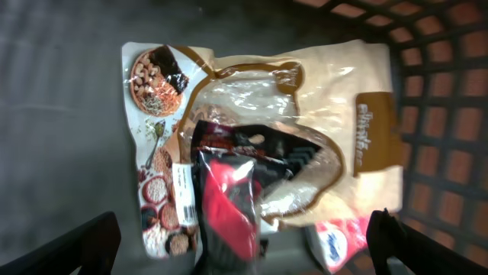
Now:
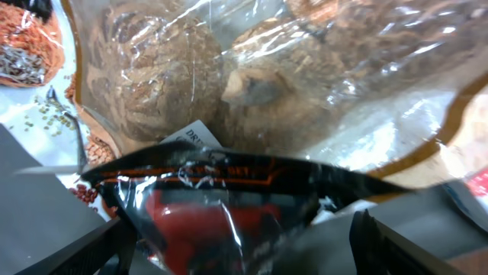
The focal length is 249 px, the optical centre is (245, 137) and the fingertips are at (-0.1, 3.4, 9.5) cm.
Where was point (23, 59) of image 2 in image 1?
[157, 103]
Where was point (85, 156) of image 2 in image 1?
[153, 156]
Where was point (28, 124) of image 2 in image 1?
[139, 130]
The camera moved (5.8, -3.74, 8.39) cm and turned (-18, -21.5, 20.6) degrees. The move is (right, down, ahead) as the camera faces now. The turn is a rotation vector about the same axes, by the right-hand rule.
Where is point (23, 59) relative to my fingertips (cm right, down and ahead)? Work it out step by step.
In image 1: (157, 103)
Lens distortion: small
Corrected for the turn = (157, 103) rotated by (18, 21.5, -20.6) degrees = (229, 41)
Shift in x = 229 - 23 = 206 px
Pixels from centre = 229 - 245 = -16 px
Depth = (focal length × move right - pixels from centre × move ahead) / shift = (249 × 5.8 - (-16) × 8.39) / 206 = (1444.2 - (-134.24)) / 206 = 1578.44 / 206 = 7.7 cm
Right of the camera = (x - centre x) × depth / focal length = (23 - 245) × 7.7 / 249 = -6.9 cm
Down from the camera = (y - centre y) × depth / focal length = (59 - 137) × 7.7 / 249 = -2.4 cm
Offset = (right, down, depth) - fingertips = (-6.9, -2.4, 7.7) - (-0.1, 3.4, 9.5) = (-6.8, -5.8, -1.8) cm
Between the fingers? no
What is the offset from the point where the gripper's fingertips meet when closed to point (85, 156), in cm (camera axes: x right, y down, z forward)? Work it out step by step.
In image 1: (153, 156)
Lens distortion: small
Corrected for the turn = (153, 156) rotated by (18, 21.5, -20.6) degrees = (247, 92)
Shift in x = 247 - 85 = 162 px
Pixels from centre = 247 - 245 = 2 px
Depth = (focal length × move right - pixels from centre × move ahead) / shift = (249 × 5.8 - 2 × 8.39) / 162 = (1444.2 - 16.78) / 162 = 1427.42 / 162 = 8.8 cm
Right of the camera = (x - centre x) × depth / focal length = (85 - 245) × 8.8 / 249 = -5.7 cm
Down from the camera = (y - centre y) × depth / focal length = (156 - 137) × 8.8 / 249 = 0.7 cm
Offset = (right, down, depth) - fingertips = (-5.7, 0.7, 8.8) - (-0.1, 3.4, 9.5) = (-5.6, -2.7, -0.7) cm
Between the fingers? no
